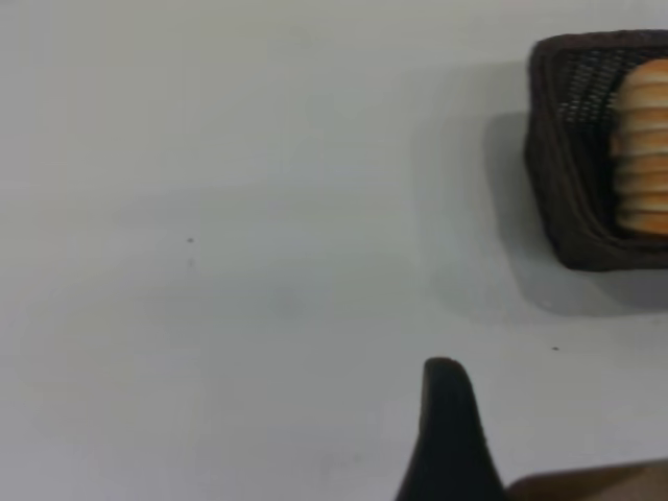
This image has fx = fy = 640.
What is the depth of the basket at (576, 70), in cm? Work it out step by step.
Real span ~ 18.3 cm
Opposite edges: (596, 33), (596, 270)
Span in the image = 270 - 33 = 237 px
Distance = focal length * real span / span in the image = 640 * 18.3 / 237 = 49.4 cm
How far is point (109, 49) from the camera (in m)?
0.60
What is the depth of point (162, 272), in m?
0.51
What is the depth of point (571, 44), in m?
0.49
